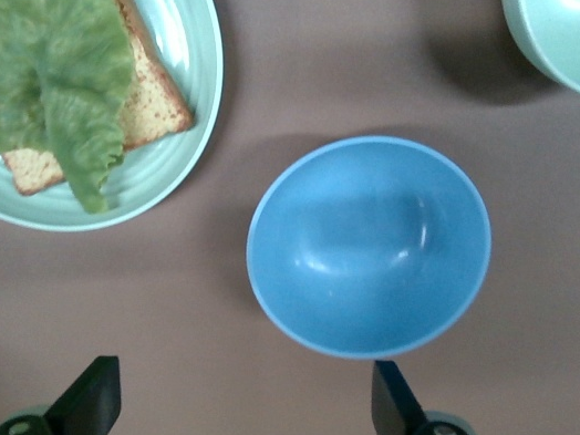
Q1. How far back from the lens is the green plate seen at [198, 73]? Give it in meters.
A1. Around 0.248 m.

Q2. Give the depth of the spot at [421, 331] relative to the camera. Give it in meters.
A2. Around 0.263 m.

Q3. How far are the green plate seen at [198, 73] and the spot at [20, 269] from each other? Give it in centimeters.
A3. Around 19.1 cm.

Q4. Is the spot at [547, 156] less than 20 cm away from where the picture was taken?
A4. No.

